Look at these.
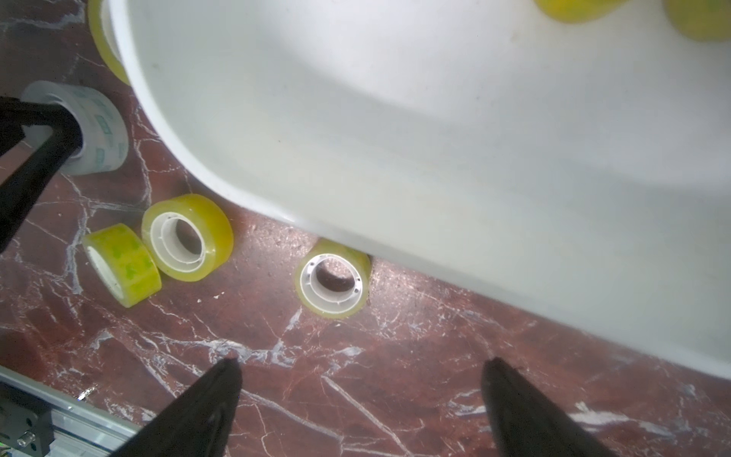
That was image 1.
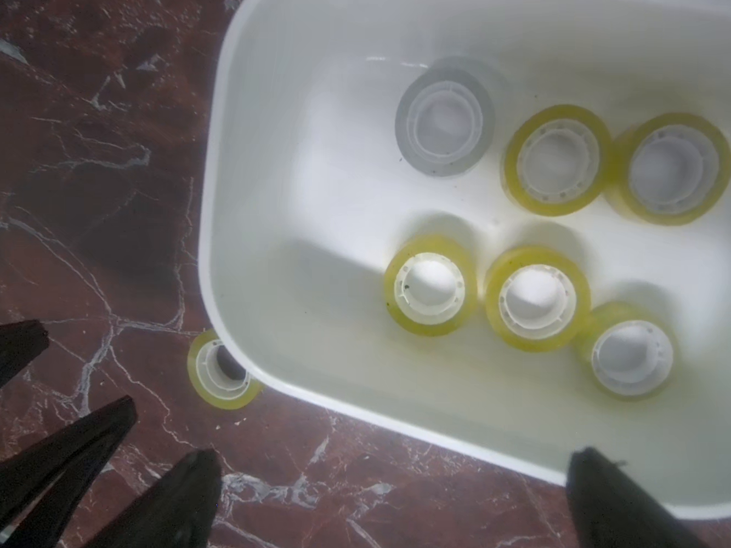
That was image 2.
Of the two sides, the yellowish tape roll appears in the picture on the right.
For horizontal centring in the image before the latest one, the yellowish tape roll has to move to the right.
